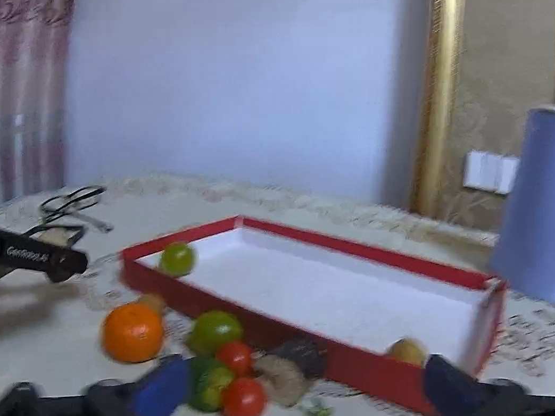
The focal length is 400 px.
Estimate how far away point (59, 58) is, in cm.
110.3
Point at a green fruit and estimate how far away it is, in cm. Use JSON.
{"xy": [178, 256], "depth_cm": 37.2}
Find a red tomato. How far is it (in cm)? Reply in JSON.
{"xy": [243, 398], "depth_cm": 20.5}
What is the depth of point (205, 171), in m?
1.170
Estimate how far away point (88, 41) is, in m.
1.100
